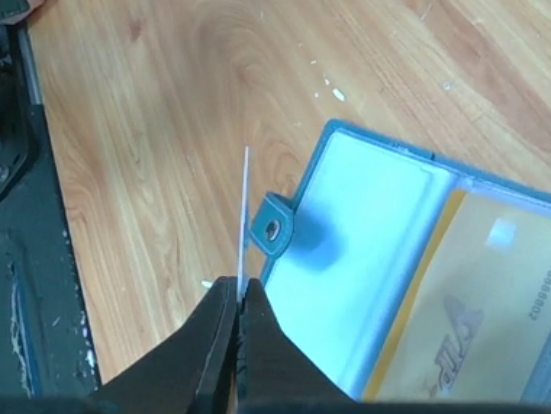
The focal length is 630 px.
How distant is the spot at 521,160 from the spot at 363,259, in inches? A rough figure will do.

3 in

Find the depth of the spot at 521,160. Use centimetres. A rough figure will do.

22 cm

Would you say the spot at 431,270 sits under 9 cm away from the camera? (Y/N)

N

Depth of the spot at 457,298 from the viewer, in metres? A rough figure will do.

0.20 m

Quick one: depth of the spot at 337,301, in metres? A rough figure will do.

0.25 m

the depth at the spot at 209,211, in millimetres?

328 mm

